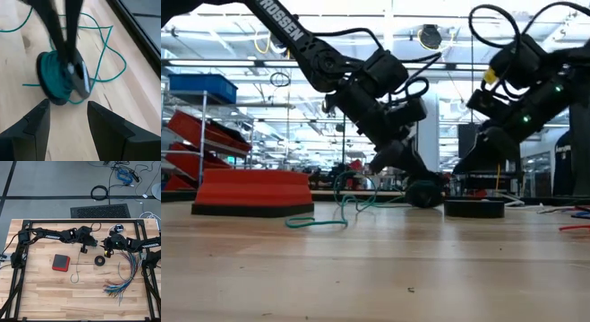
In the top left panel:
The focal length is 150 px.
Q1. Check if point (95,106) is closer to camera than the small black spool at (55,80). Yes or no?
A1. Yes.

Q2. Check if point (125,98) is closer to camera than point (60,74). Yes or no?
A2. No.

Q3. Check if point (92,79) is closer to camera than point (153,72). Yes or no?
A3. Yes.

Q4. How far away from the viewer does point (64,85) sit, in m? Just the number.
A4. 0.161

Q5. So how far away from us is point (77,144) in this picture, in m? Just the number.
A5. 0.163

